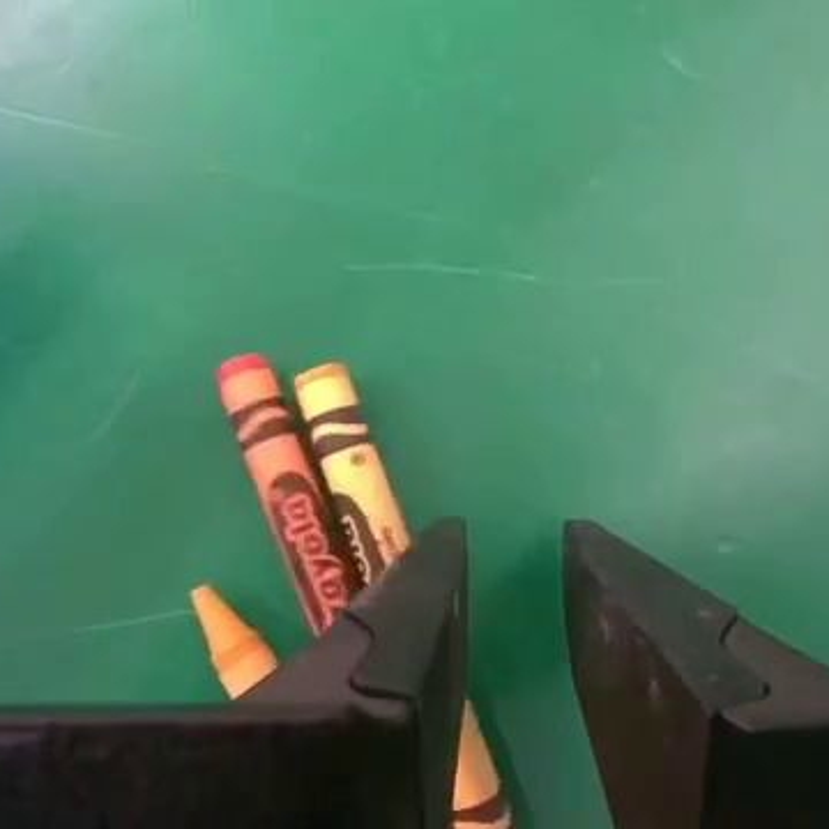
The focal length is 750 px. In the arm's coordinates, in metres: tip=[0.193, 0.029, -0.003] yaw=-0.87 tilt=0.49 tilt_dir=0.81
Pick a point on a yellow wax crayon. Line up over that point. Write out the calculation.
Yellow wax crayon: pixel (353, 470)
Going straight down, the gripper lands at: (516, 549)
Gap right in the image ≈ -0.025 m
Gap up in the image ≈ 0.012 m
Image right, in the arm's axes = (cos(yaw), sin(yaw)) = (cos(-0.87), sin(-0.87)) = (0.645, -0.764)
Image up, in the arm's axes = (-sin(yaw), cos(yaw)) = (0.764, 0.645)
Move = gap right * image right + gap up * image up = -0.025 * (0.645, -0.764) + 0.012 * (0.764, 0.645) = (-0.007, 0.027) m
New position = tip + move = (0.193, 0.029) + (-0.007, 0.027) = (0.186, 0.056) m
Length of the move = sqrt((-0.007)^2 + 0.027^2) = 0.028 m
Lined up already (within 0.02 m)? 0.028 >= 0.02, so no
